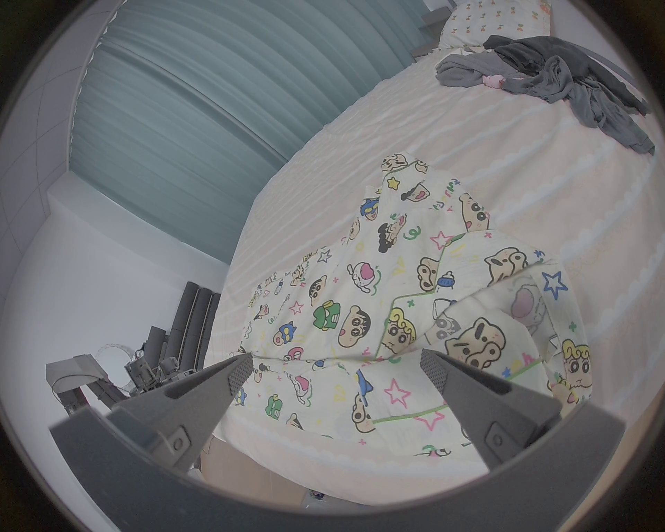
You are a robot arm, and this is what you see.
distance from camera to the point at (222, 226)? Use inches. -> 71.3
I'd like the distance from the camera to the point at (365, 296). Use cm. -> 23.2
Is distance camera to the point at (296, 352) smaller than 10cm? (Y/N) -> N
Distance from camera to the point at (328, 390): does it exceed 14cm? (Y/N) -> Y
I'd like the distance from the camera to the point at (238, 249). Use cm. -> 92.1
